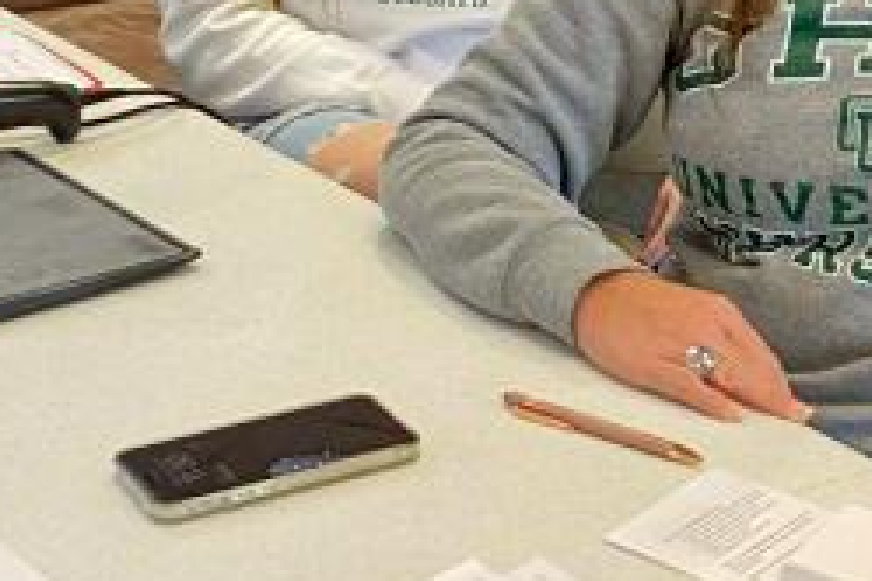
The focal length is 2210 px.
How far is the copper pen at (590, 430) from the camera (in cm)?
120.1
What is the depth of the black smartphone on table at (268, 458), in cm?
115.8
